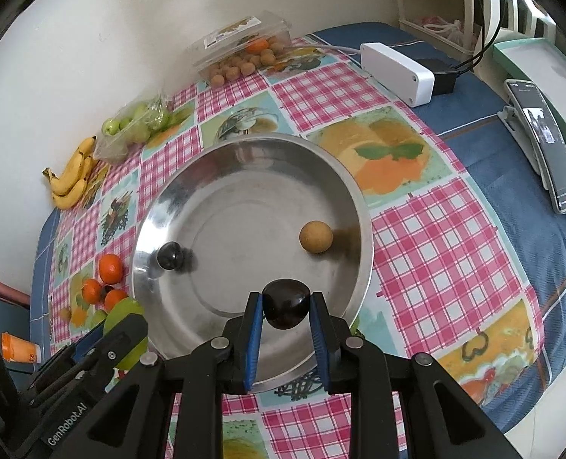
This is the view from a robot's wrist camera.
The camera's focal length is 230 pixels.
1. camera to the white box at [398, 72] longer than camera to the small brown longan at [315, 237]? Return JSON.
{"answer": true}
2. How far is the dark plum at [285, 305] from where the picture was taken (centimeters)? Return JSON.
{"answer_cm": 11.1}
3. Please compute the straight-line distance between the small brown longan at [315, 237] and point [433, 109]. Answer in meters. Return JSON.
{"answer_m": 0.219}
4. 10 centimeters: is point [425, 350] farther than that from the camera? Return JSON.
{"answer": true}
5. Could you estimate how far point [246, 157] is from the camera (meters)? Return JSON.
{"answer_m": 0.231}
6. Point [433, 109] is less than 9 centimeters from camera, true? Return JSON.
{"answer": false}
